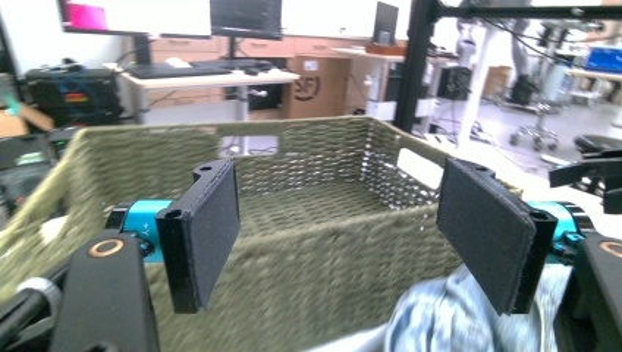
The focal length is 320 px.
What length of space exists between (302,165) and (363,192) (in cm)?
10.6

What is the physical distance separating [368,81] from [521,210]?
245.1 cm

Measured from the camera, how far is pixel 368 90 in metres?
2.44

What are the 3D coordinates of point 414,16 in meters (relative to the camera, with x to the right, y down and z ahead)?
(0.462, -0.711, 1.417)

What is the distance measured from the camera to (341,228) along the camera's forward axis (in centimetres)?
21.3

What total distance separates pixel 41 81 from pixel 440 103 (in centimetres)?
331.5

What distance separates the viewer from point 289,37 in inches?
111.20

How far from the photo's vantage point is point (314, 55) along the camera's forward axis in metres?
2.62

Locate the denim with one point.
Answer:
[448,316]

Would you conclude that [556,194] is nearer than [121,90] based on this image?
Yes

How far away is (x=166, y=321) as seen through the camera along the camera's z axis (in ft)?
0.62

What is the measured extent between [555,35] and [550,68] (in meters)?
0.91

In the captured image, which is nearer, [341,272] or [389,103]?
[341,272]

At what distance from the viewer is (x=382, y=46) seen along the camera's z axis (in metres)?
2.27

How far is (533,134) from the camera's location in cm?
306.9

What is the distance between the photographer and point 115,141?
14.17 inches

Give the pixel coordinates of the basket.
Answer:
(308, 213)

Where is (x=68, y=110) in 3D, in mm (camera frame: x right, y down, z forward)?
(-1738, -465, 2257)
